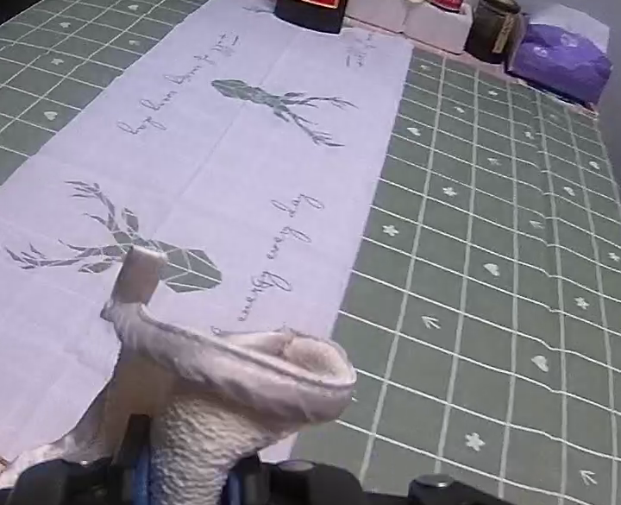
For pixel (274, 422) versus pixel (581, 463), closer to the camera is pixel (274, 422).
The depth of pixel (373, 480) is 39.5 cm.
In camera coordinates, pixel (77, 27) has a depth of 73.7 cm.
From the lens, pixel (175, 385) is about 11.7 cm away.
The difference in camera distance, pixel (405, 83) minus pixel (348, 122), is 10.8 cm.
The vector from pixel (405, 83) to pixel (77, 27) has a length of 42.1 cm.
